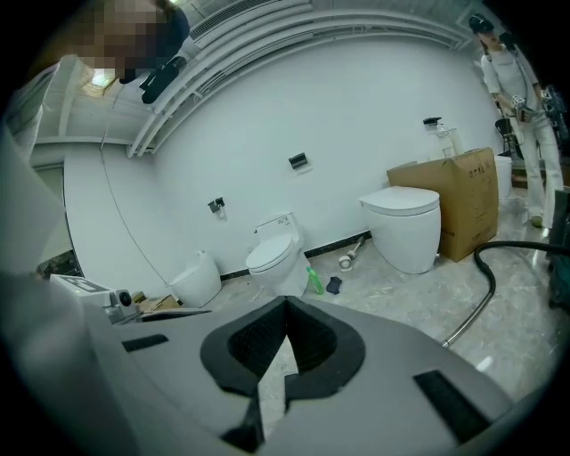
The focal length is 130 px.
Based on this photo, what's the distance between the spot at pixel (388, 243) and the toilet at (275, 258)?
78.8 centimeters.
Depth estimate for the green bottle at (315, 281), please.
92.0 centimeters.
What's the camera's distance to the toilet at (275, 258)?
80.2 centimeters.
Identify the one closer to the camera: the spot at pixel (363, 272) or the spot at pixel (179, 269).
The spot at pixel (363, 272).
